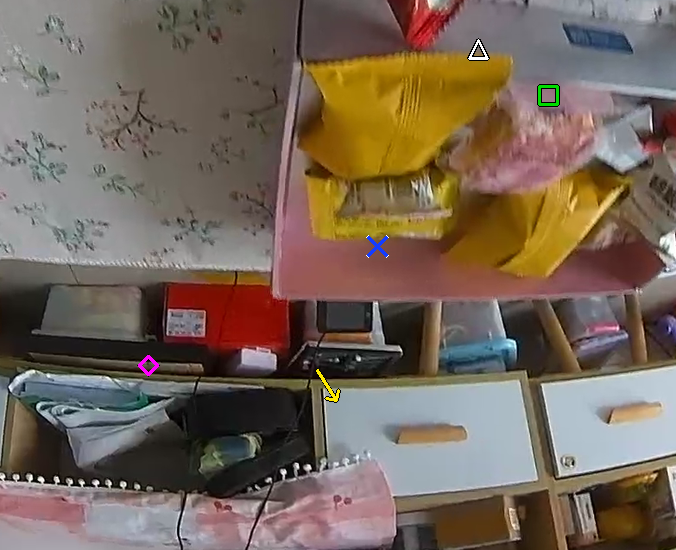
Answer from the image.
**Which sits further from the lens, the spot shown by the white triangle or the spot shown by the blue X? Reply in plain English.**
Looks like the spot shown by the blue X.

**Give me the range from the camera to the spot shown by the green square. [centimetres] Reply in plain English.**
About 21.0 centimetres from the camera.

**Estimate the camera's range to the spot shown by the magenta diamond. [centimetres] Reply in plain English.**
108.2 centimetres from the camera.

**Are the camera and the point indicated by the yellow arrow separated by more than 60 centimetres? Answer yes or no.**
Yes

